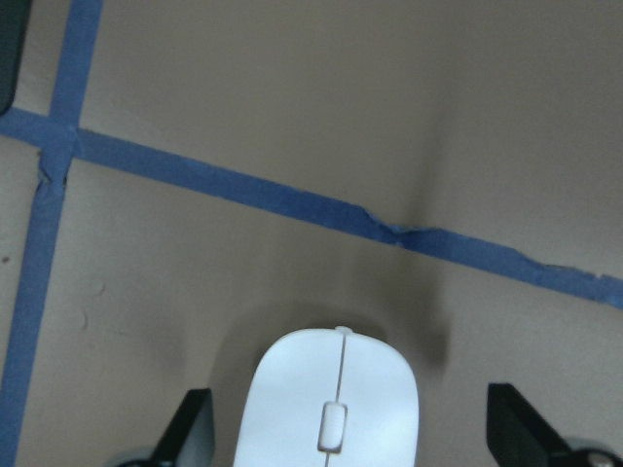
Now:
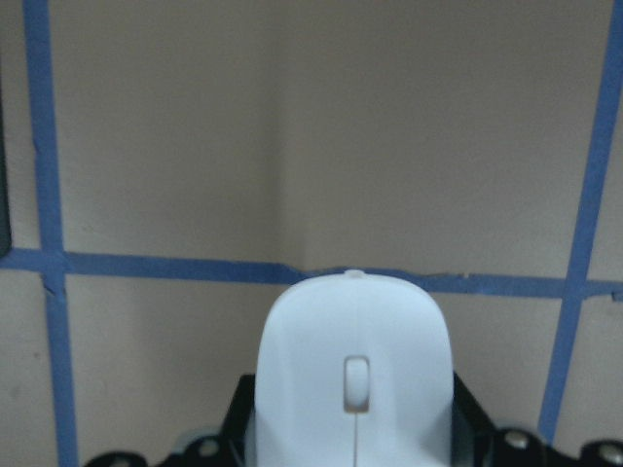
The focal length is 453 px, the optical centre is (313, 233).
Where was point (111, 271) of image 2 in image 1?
[134, 168]
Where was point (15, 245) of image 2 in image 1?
[16, 104]
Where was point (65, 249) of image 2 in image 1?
[81, 124]
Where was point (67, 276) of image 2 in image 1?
[74, 162]
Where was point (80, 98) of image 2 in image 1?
out of view
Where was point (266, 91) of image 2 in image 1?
out of view
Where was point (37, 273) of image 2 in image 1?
[35, 149]
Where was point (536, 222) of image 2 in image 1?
out of view
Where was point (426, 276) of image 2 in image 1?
[546, 266]
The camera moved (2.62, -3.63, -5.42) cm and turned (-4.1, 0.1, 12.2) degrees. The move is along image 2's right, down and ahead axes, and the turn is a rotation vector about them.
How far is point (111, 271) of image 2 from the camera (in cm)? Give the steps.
In image 1: (134, 168)
Lens distortion: small
Without the rotation = (134, 168) rotated by (4.1, -0.1, -12.2) degrees = (118, 175)
Disparity in y = 175 - 271 = -96 px
Pixels from centre = 175 - 233 = -58 px
Depth = (focal length * move down - pixels from centre * move ahead) / disparity = (453 * (-3.63) - (-58) * (-5.42)) / (-96) = (-1644.39 - 314.36) / (-96) = -1958.75 / (-96) = 20.4 cm
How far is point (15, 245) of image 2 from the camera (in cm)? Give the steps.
In image 1: (16, 104)
Lens distortion: small
Without the rotation = (16, 104) rotated by (4.1, -0.1, -12.2) degrees = (-15, 136)
Disparity in y = 136 - 245 = -109 px
Pixels from centre = 136 - 233 = -97 px
Depth = (focal length * move down - pixels from centre * move ahead) / disparity = (453 * (-3.63) - (-97) * (-5.42)) / (-109) = (-1644.39 - 525.74) / (-109) = -2170.13 / (-109) = 19.9 cm
